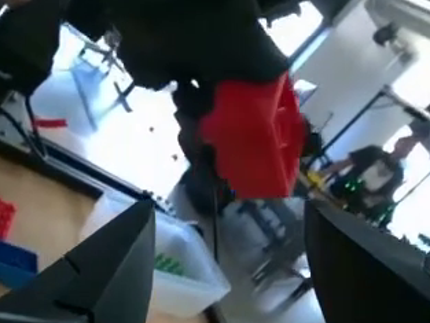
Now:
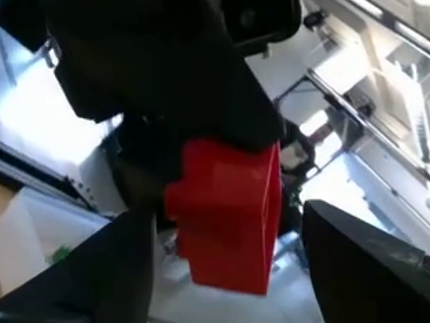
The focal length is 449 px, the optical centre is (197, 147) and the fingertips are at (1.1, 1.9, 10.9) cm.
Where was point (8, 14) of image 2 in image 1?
[75, 10]
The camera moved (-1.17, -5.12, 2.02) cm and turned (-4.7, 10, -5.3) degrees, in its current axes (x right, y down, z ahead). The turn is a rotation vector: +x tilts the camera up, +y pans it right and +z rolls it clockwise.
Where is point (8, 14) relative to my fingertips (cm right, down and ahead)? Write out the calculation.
Match in image 1: (75, 10)
Lens distortion: small
With the camera's turn undone = (75, 10) rotated by (4.7, -10, 5.3) degrees = (-3, -58)
Shift in y = -58 − 14 = -72 px
Pixels from centre = -58 − 147 = -205 px
Depth = (focal length × move down − pixels from centre × move ahead) ÷ shift = (449 × (-5.12) − (-205) × 2.02) ÷ (-72) = (-2298.88 − (-414.1)) ÷ (-72) = -1884.78 ÷ (-72) = 26.2 cm
Right of the camera = (x − centre x) × depth ÷ focal length = (8 − 197) × 26.2 ÷ 449 = -11.0 cm
Down from the camera = (y − centre y) × depth ÷ focal length = (14 − 147) × 26.2 ÷ 449 = -7.8 cm
From the fingertips = (right, down, depth) − fingertips = (-11.0, -7.8, 26.2) − (1.1, 1.9, 10.9) = (-12.1, -9.7, 15.3) cm
Between the fingers? no
